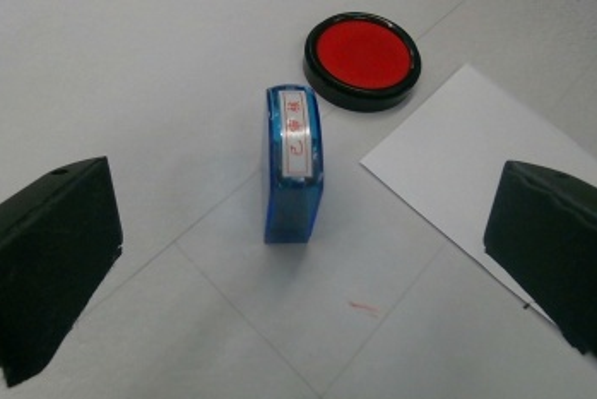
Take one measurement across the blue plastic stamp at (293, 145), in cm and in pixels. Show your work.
True span ≈ 6.8 cm
Opposite edges: (293, 86), (293, 242)
Span in pixels = 242 − 86 = 156 px
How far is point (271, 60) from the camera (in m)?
0.23
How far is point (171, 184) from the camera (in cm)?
18.5
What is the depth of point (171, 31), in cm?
23.0
